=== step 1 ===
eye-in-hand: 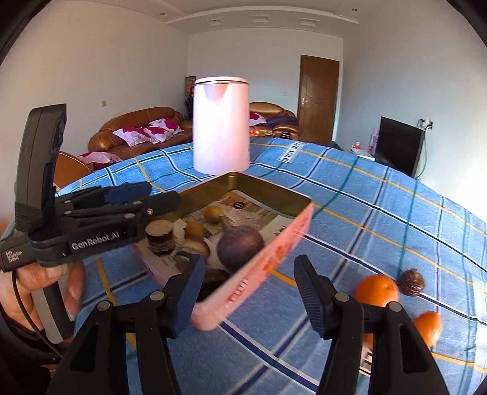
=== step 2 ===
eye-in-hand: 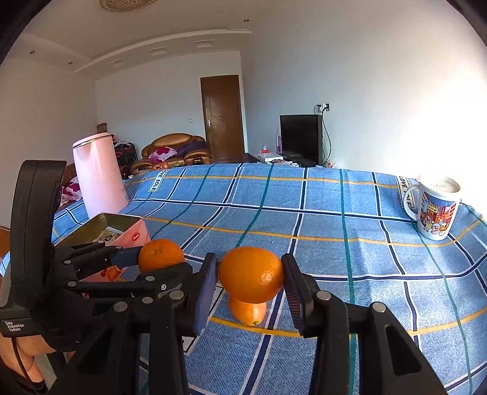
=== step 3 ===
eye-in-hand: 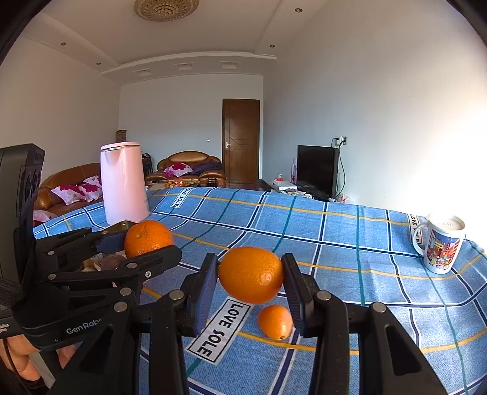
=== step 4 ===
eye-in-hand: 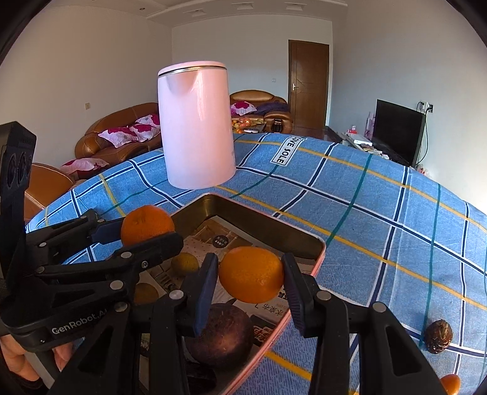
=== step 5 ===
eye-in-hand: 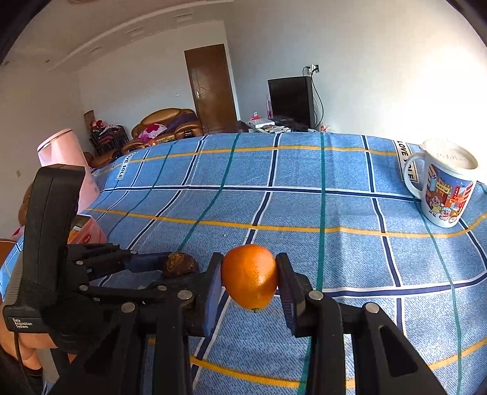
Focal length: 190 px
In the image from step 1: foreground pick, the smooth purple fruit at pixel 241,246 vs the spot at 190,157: the smooth purple fruit at pixel 241,246
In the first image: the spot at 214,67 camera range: 360 centimetres
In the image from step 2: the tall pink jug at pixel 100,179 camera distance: 39 centimetres
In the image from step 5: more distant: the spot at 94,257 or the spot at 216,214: the spot at 216,214
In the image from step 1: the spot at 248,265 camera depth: 15 centimetres
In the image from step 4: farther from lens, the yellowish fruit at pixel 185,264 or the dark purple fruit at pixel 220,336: the yellowish fruit
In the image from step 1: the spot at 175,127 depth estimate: 277 centimetres
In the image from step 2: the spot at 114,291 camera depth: 9 centimetres
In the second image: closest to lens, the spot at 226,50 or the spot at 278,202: the spot at 278,202
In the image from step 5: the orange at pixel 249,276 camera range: 10 centimetres
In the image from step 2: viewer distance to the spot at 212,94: 393 centimetres
